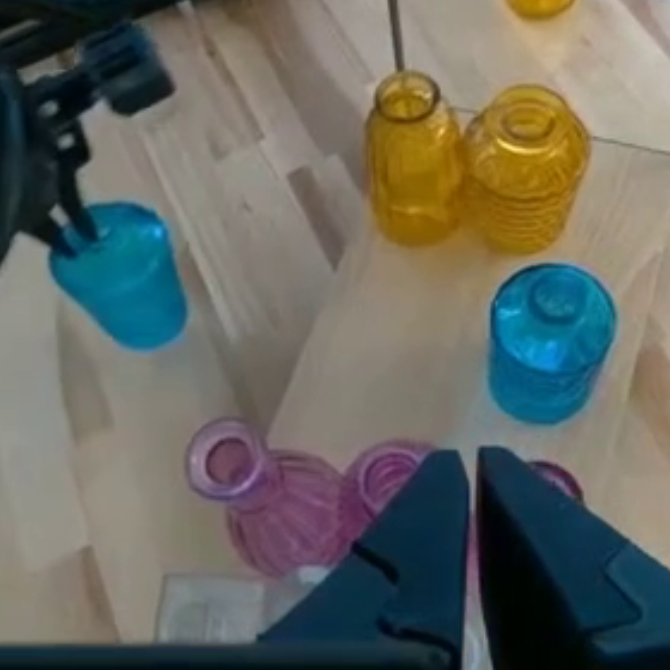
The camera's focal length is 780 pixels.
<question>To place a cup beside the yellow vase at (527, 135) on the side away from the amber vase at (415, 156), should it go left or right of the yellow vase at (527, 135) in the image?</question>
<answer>right</answer>
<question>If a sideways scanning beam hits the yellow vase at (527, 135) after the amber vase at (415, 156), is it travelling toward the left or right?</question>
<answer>right</answer>
